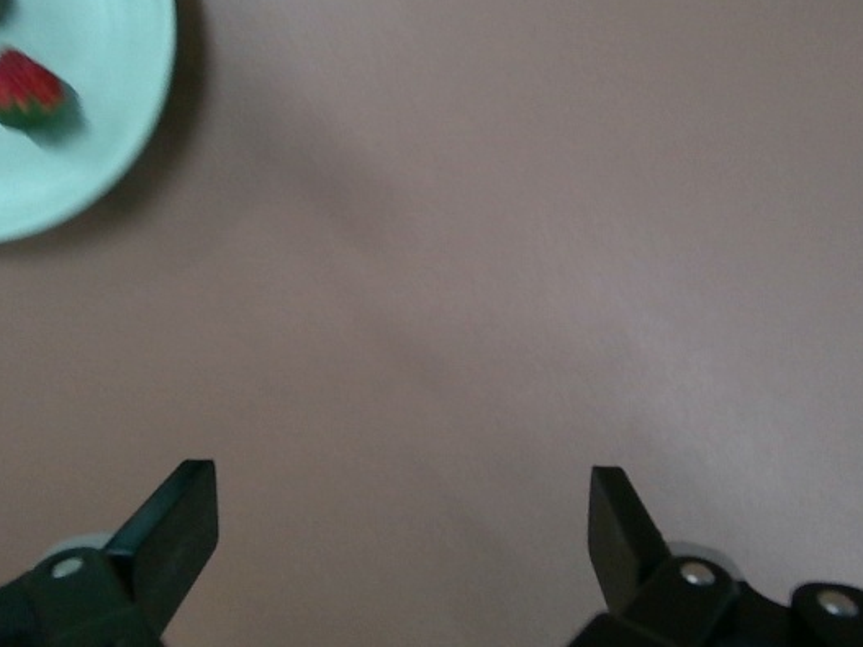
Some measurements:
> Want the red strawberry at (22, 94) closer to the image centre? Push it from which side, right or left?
left
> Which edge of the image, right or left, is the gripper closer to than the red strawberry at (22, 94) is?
right
